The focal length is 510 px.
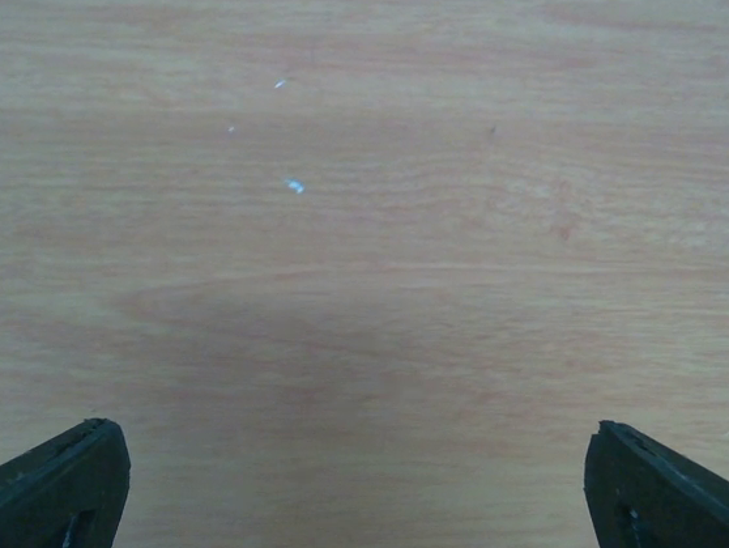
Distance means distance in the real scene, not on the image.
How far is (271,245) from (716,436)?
0.170 m

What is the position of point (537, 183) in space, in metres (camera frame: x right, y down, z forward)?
(0.074, -0.038, 0.219)

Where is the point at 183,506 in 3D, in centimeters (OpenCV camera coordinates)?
(-5.6, 7.2, 15.6)

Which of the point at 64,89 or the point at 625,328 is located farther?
the point at 64,89

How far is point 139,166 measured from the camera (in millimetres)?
218

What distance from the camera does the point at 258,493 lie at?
0.519 ft

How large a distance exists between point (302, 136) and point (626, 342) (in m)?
0.156

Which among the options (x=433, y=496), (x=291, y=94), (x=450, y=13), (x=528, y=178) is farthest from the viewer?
(x=450, y=13)

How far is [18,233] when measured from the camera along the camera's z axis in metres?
0.201

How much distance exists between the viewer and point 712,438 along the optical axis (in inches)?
6.71

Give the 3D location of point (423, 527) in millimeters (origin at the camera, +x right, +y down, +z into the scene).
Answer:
(18, 77, 155)

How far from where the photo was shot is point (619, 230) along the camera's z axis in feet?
0.685

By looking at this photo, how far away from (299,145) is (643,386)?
165 mm

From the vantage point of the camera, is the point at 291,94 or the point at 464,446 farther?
the point at 291,94

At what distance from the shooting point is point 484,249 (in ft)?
0.666

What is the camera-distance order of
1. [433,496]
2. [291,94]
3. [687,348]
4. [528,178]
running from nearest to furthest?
[433,496], [687,348], [528,178], [291,94]

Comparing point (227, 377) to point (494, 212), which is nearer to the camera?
point (227, 377)

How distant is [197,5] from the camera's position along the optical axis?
0.271m

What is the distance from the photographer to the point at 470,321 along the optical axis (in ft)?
0.617

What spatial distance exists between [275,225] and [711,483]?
0.166 metres

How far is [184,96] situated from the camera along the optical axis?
0.239 m

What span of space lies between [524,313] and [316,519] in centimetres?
10.1

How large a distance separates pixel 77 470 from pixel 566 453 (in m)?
0.144
